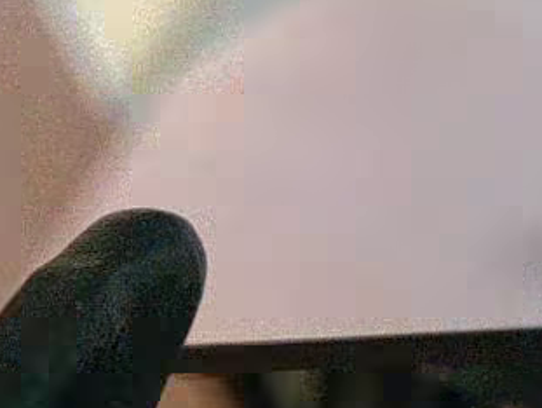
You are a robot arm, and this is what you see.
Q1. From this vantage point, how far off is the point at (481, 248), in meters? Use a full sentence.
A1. The distance between the lens and the point at (481, 248) is 0.242 meters.

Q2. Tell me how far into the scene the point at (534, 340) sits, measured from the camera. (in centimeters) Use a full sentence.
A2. Relative to the camera, the point at (534, 340) sits at a depth of 21.1 centimeters.

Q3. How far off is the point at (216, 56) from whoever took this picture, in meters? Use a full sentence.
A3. The point at (216, 56) appears at a camera distance of 0.431 meters.

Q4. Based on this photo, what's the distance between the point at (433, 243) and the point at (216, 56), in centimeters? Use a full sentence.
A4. The point at (433, 243) and the point at (216, 56) sit about 22.6 centimeters from each other.

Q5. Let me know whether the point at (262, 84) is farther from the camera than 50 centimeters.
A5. no

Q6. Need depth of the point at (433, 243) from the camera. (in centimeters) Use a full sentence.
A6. In camera coordinates, the point at (433, 243) has a depth of 25.1 centimeters.

